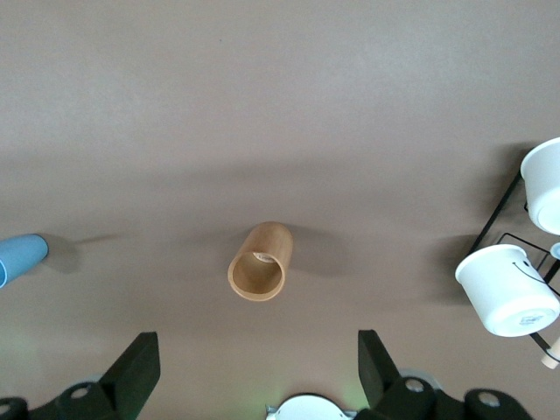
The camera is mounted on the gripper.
Q: How far away from the viewer does point (430,283) sit (millimeters)? No need to be exact. Answer in JSON.
A: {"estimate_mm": 576}
Q: Depth reading at point (134,220) (millimeters)? No need to be exact. Answer in JSON.
A: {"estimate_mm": 625}
Q: Estimate the camera's range to point (251,138). Give it in millimeters. No need to be exact. Answer in JSON.
A: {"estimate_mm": 549}
Q: Need depth of point (451,294) from the camera. Give it in millimeters. No need to be exact. Answer in JSON.
A: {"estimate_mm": 577}
Q: Between point (100,74) and point (332,348), what's closest to the camera? Answer in JSON.
A: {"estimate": "point (100,74)"}
Q: What's the camera depth reading for point (92,296) (millimeters)? No need to be exact. Answer in JSON.
A: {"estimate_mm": 689}
